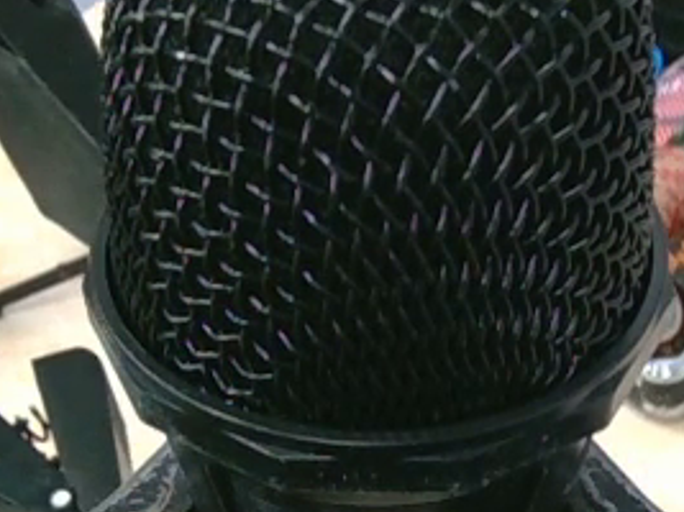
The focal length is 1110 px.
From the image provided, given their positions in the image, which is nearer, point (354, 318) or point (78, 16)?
point (354, 318)

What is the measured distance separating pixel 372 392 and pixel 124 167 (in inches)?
1.02

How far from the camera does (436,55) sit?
7.5 centimetres

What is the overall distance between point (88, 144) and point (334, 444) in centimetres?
14.4

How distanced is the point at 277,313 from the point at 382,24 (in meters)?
0.023

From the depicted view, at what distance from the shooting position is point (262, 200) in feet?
0.260

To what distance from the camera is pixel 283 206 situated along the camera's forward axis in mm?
79

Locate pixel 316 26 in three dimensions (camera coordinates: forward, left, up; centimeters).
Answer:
(7.4, 0.2, 1.5)

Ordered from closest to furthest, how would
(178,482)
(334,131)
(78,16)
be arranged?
1. (334,131)
2. (178,482)
3. (78,16)

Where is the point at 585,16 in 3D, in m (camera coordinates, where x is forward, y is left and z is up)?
(0.079, -0.017, 0.017)

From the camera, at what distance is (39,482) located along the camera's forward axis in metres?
0.201

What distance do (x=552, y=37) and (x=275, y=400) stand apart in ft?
0.113

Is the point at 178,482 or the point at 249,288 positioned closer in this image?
the point at 249,288

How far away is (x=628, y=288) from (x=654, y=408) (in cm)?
35.9

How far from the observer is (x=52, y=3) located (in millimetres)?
217

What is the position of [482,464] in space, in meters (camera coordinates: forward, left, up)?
(0.087, -0.011, -0.017)

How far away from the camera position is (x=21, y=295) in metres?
0.622

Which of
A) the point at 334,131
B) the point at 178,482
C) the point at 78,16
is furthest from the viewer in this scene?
the point at 78,16

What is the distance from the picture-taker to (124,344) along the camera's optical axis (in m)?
0.091

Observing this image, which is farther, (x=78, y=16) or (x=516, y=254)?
(x=78, y=16)

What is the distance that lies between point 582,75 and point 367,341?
0.082 feet

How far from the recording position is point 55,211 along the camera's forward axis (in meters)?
0.247

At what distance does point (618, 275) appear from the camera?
3.51 inches
